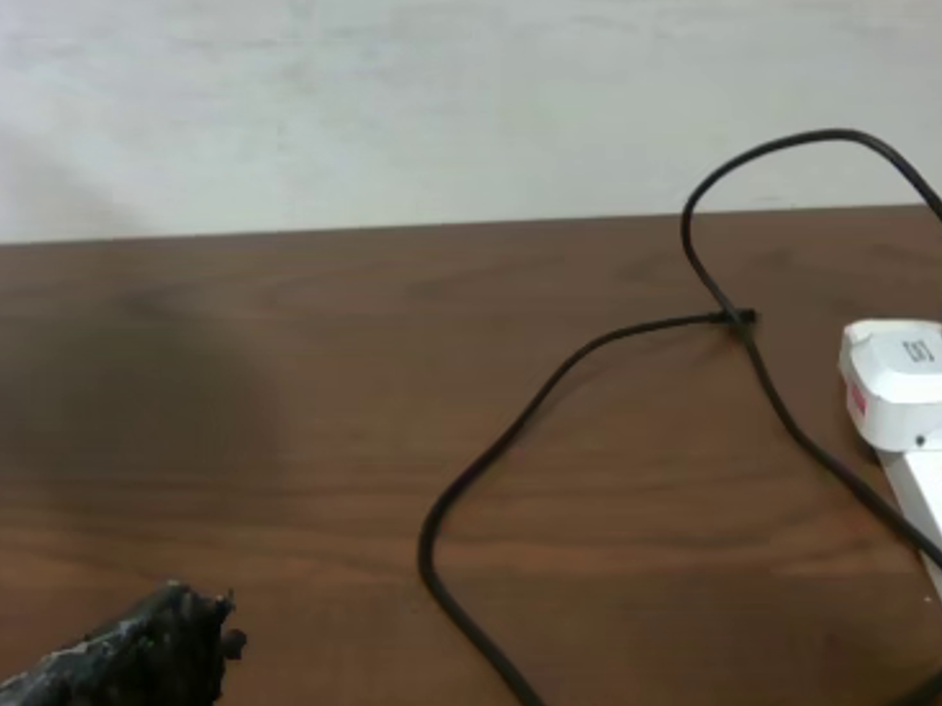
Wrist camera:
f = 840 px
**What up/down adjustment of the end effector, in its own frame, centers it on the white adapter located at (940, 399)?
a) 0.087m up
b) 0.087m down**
b

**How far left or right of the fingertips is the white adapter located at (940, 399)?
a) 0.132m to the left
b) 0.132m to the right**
b

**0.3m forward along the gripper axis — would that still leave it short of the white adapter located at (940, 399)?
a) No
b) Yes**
a

